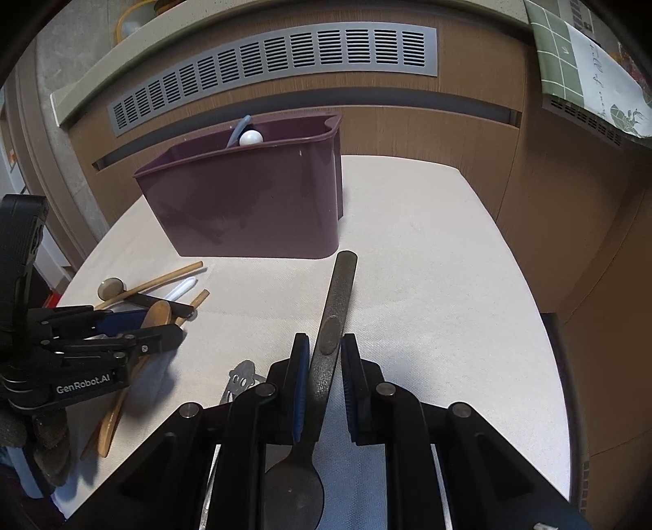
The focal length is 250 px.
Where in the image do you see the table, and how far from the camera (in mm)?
(428, 245), 213 mm

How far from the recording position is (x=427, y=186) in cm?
28.7

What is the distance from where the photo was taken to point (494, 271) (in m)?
0.185

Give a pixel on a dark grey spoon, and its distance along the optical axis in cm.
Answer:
(332, 326), 13.4 cm

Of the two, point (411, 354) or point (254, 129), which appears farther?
point (254, 129)

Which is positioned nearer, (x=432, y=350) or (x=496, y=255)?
(x=432, y=350)

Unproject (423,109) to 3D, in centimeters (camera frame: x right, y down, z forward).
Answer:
(14.2, -24.0, 28.1)

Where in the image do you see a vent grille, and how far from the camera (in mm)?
(277, 69), 260 mm

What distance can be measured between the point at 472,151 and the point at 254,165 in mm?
341

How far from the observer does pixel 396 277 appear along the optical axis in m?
0.191

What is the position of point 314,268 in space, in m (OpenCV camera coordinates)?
(-0.008, -0.007, 0.206)

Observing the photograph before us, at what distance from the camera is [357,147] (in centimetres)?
34.3

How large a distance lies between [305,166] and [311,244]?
2.69 inches

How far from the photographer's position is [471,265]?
0.629 ft

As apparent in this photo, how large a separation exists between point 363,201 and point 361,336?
0.166 meters

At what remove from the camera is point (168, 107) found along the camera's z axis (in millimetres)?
293

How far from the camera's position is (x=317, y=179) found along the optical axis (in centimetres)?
15.9

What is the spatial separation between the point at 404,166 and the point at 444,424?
13.57 inches

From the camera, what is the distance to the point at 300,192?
0.166 meters
